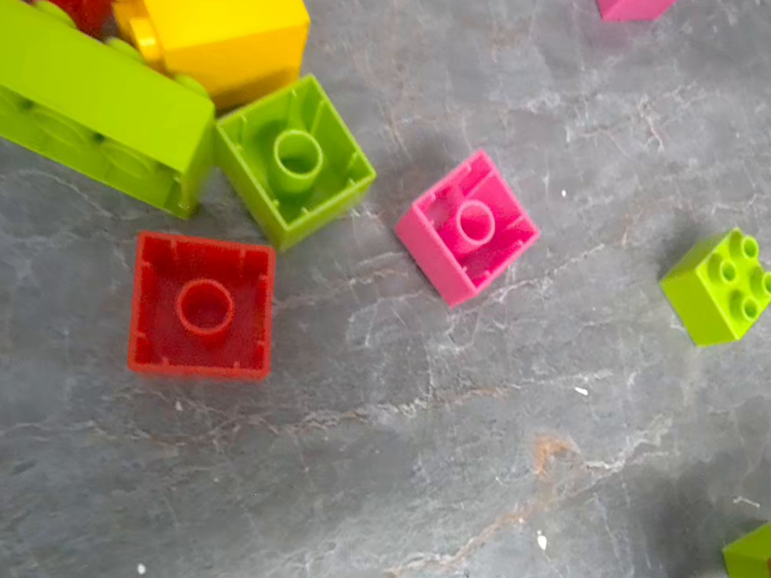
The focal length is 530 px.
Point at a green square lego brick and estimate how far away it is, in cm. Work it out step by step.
Location: (719, 287)
Opposite edges: (679, 315), (760, 266)
Size in the image = sqrt((760 - 679)^2 + (315 - 266)^2) = 95 px
Physical size: about 3.7 cm
Depth = focal length * physical size / size in the image = 530 * 3.7 / 95 = 20.6 cm
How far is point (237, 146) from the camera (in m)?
0.146
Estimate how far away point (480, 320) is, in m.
0.185
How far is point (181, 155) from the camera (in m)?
0.124
